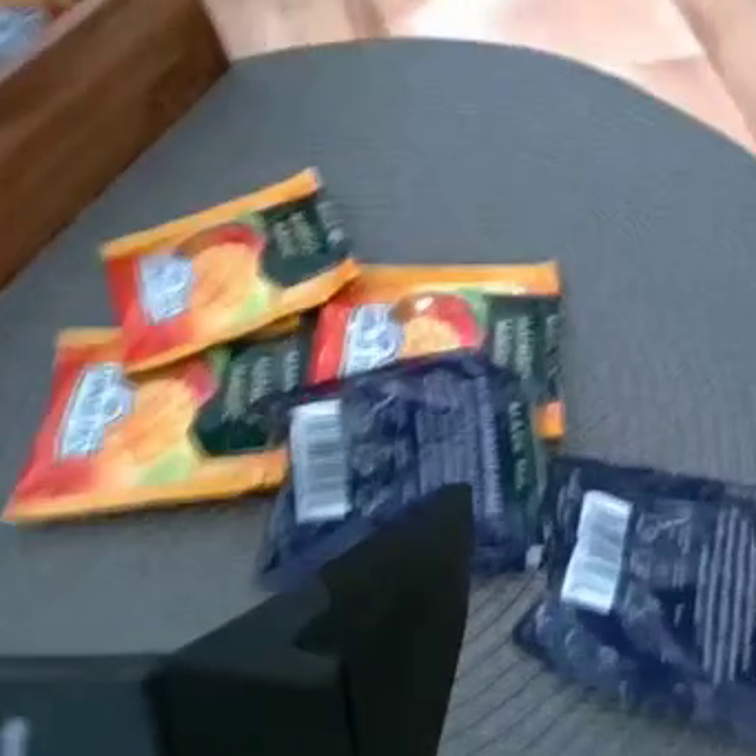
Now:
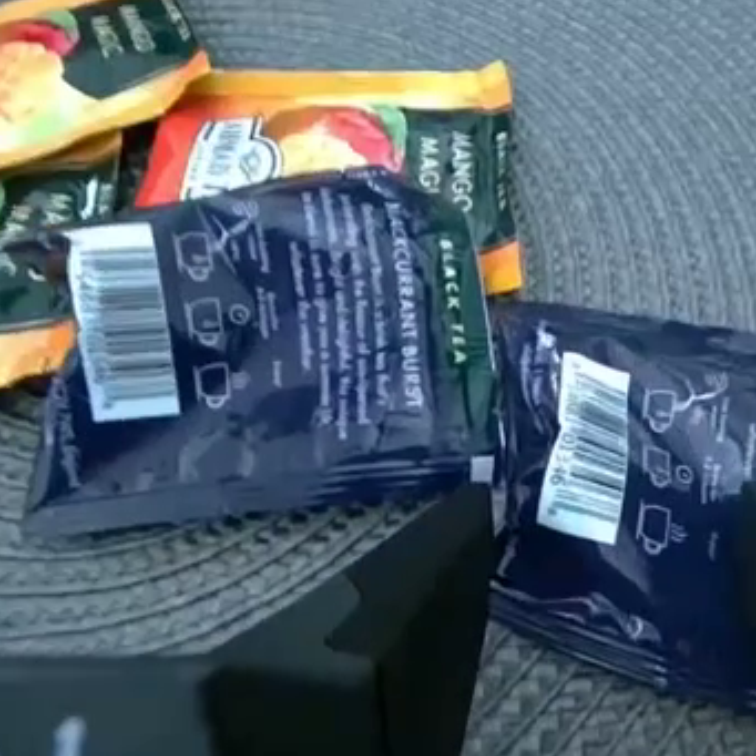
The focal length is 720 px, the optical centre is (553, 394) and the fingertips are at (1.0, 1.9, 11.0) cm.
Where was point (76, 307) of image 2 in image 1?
[293, 450]
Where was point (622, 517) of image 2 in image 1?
[616, 593]
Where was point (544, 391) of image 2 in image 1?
[570, 516]
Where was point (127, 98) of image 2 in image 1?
[302, 289]
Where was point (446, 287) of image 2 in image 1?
[513, 436]
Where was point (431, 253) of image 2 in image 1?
[504, 413]
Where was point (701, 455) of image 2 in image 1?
[673, 558]
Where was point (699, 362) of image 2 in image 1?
[676, 499]
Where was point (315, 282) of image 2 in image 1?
[430, 434]
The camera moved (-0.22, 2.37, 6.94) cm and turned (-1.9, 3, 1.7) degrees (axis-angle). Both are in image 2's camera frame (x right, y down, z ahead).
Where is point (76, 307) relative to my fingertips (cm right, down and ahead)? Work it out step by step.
Match in image 1: (293, 450)
Lens distortion: small
Without the rotation = (293, 450) rotated by (1.9, -3, -1.7) degrees = (252, 435)
Parallax in x = 252 − 76 = 176 px
Pixels from centre = 252 − 553 = -301 px
Depth = (focal length × move right − pixels from centre × move ahead) / parallax = (720 × (-0.22) − (-301) × 6.94) / 176 = (-158.4 − (-2088.94)) / 176 = 1930.54 / 176 = 11.0 cm
Right of the camera = (x − centre x) × depth / focal length = (76 − 553) × 11.0 / 720 = -7.3 cm
Down from the camera = (y − centre y) × depth / focal length = (307 − 394) × 11.0 / 720 = -1.3 cm
Offset = (right, down, depth) − fingertips = (-7.3, -1.3, 11.0) − (1.0, 1.9, 11.0) = (-8.3, -3.2, 0.0) cm
Between the fingers? no
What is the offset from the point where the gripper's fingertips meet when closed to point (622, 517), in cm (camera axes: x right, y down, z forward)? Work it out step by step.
Match in image 1: (616, 593)
Lens distortion: small
Without the rotation = (616, 593) rotated by (1.9, -3, -1.7) degrees = (583, 566)
Parallax in y = 566 − 517 = 49 px
Pixels from centre = 566 − 394 = 172 px
Depth = (focal length × move down − pixels from centre × move ahead) / parallax = (720 × 2.37 − 172 × 6.94) / 49 = (1706.4 − 1193.68) / 49 = 512.72 / 49 = 10.5 cm
Right of the camera = (x − centre x) × depth / focal length = (622 − 553) × 10.5 / 720 = 1.0 cm
Down from the camera = (y − centre y) × depth / focal length = (517 − 394) × 10.5 / 720 = 1.8 cm
Offset = (right, down, depth) − fingertips = (1.0, 1.8, 10.5) − (1.0, 1.9, 11.0) = (0.0, -0.1, -0.5) cm
Between the fingers? yes
